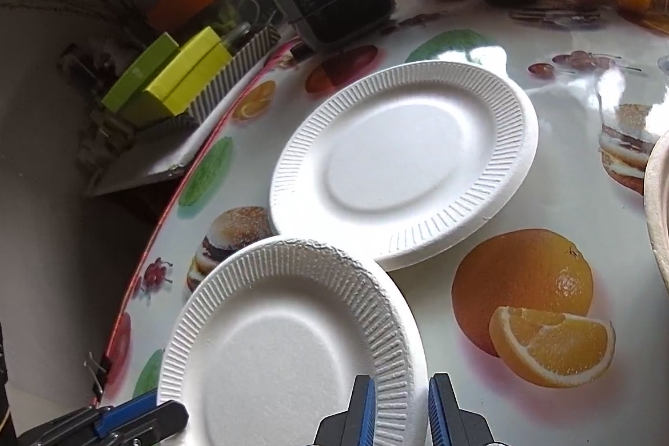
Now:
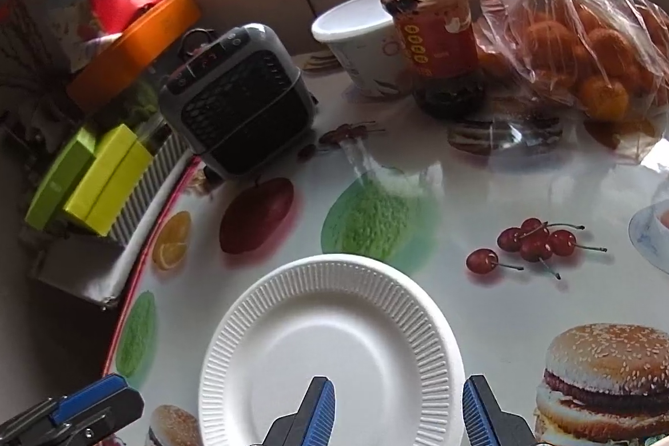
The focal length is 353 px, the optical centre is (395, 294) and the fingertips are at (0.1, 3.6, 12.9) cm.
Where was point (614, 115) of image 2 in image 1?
[640, 5]
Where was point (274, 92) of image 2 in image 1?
out of view
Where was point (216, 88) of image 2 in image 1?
out of view
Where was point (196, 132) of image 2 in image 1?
[297, 0]
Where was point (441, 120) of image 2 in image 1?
[503, 7]
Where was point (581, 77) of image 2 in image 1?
out of view
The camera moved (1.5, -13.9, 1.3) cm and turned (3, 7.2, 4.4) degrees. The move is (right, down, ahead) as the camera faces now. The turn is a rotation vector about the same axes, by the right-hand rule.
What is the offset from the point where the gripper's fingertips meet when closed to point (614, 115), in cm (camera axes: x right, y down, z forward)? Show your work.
In image 1: (640, 5)
Lens distortion: too large to triangulate
Depth by eye ≈ 21.2 cm
Right of the camera ≈ 17.3 cm
Down from the camera ≈ -14.1 cm
From the fingertips = (right, down, depth) - fingertips = (17.3, -14.1, 21.2) - (0.1, 3.6, 12.9) = (17.2, -17.7, 8.3) cm
Between the fingers? no
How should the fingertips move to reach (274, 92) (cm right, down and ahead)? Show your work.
In image 1: out of view, so can't triangulate
Depth by eye ≈ 25.4 cm
Right of the camera ≈ -10.4 cm
Down from the camera ≈ -17.3 cm
From the fingertips = (right, down, depth) - fingertips = (-10.4, -17.3, 25.4) - (0.1, 3.6, 12.9) = (-10.5, -20.9, 12.5) cm
Between the fingers? no
